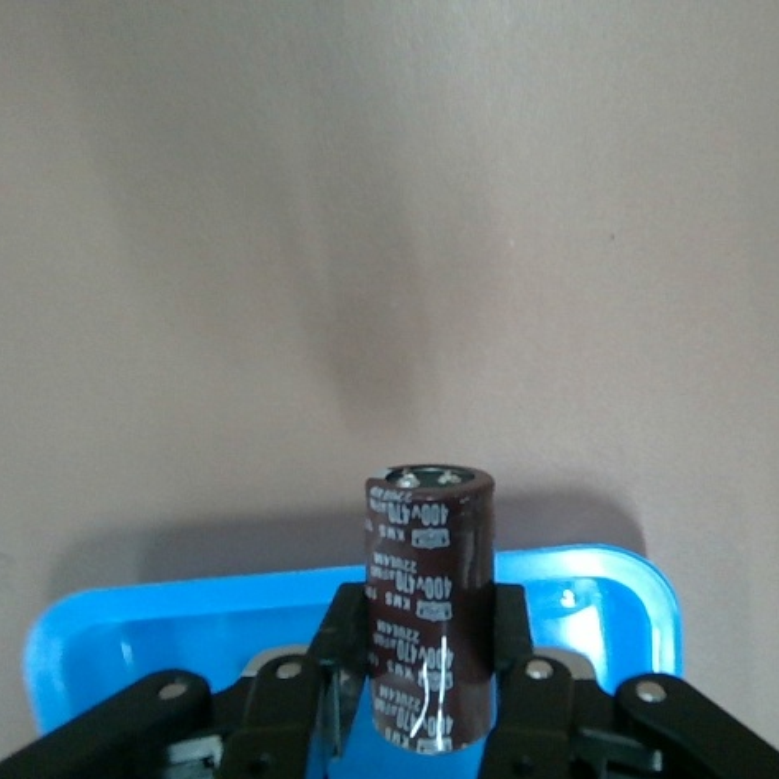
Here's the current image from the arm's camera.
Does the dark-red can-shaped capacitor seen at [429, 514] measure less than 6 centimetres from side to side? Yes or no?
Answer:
yes
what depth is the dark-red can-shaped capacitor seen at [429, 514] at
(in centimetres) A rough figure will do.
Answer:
around 13 centimetres
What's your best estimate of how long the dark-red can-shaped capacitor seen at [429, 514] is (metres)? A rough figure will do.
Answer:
around 0.06 metres
